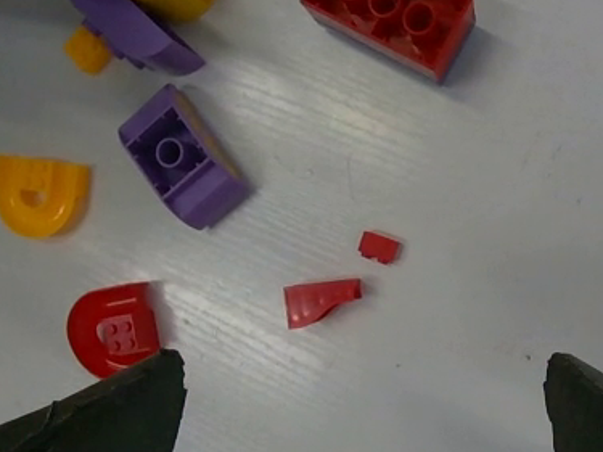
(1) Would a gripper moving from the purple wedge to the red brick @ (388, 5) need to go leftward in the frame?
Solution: no
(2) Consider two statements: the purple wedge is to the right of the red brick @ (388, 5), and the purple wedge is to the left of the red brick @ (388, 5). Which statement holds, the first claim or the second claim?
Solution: the second claim
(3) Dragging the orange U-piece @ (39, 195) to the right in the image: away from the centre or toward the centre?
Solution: toward the centre
